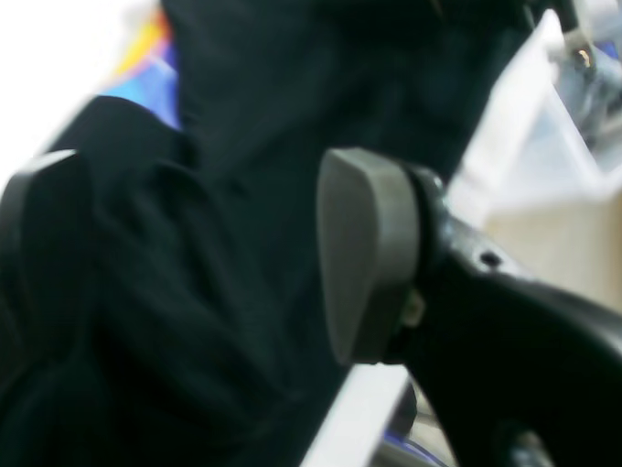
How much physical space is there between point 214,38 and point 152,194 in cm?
7.9

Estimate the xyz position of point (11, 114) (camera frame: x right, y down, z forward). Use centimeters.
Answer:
(-12.7, -5.1, 19.1)

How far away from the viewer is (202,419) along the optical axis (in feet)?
0.67

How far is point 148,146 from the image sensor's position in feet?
0.67

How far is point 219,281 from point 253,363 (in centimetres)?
3.8

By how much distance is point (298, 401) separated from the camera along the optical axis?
9.36 inches

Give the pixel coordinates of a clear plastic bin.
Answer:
[621, 107]

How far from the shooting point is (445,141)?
0.908 feet

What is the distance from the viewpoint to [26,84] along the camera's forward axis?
7.66 inches

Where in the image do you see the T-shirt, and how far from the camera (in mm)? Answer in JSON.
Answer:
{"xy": [263, 62], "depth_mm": 232}

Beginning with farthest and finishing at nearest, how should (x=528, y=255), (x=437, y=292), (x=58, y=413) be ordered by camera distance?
(x=528, y=255), (x=58, y=413), (x=437, y=292)

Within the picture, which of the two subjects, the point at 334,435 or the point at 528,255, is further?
the point at 528,255

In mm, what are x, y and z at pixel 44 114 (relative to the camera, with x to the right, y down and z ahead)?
(-115, -52, 197)

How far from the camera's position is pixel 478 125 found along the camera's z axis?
28.4 cm

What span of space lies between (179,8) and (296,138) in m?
0.08

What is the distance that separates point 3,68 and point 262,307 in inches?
6.13

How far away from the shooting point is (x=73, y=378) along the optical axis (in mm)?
193

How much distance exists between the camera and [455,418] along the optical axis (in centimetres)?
8.5

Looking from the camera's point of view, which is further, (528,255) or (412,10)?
(528,255)
